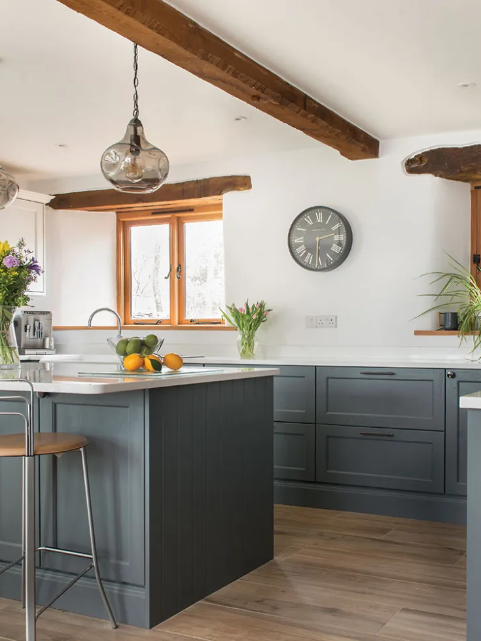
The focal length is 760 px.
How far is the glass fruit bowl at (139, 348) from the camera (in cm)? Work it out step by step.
Opposite edges: (113, 350), (164, 339)
True size ≈ 23.0 cm
Size in pixels = √((164 - 113)² + (350 - 339)²) = 52 px
Depth = focal length × true size / size in pixels = 760 × 23.0 / 52 = 336.2 cm
